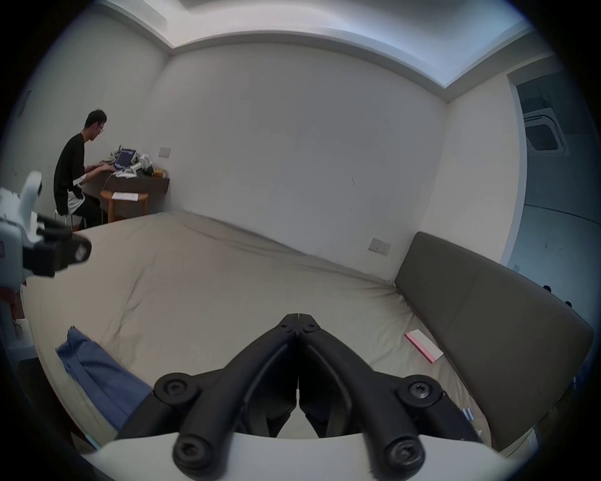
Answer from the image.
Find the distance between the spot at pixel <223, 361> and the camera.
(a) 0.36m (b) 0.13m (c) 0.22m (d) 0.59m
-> (a)
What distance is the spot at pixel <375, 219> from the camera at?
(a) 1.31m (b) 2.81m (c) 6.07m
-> (a)
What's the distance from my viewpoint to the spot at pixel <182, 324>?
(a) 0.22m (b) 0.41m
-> (b)
